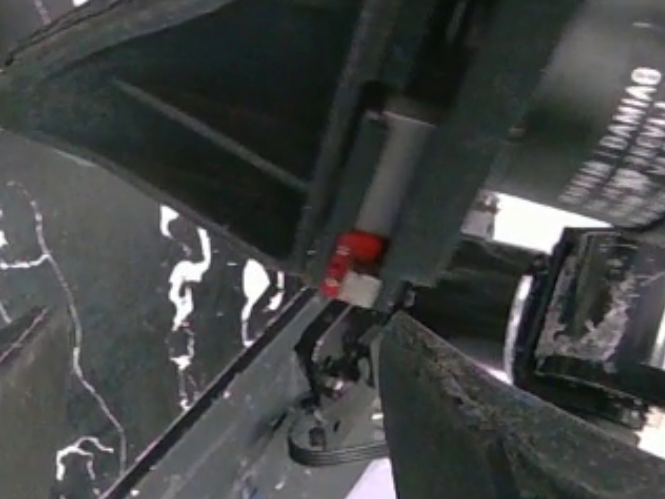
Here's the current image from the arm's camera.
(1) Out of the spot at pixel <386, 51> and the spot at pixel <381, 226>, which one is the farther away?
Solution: spot at pixel <381, 226>
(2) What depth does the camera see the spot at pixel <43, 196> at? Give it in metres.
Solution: 0.214
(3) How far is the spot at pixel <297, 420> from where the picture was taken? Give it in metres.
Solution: 0.368
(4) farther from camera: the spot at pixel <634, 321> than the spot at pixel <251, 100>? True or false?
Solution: true
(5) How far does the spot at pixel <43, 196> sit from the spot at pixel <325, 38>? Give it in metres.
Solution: 0.108
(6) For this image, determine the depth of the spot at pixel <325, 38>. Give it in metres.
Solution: 0.141
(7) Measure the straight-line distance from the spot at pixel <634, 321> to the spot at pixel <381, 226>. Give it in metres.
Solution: 0.229
